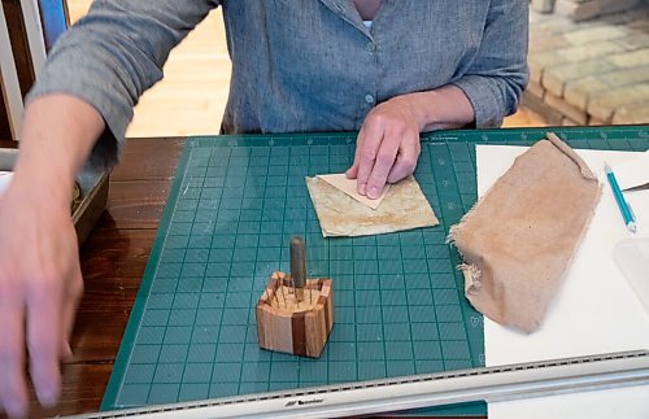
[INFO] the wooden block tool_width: 8 centimetres
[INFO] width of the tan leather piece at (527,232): 13 centimetres
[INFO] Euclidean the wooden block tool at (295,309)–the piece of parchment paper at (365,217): 25 centimetres
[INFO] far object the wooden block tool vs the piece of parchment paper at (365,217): The piece of parchment paper
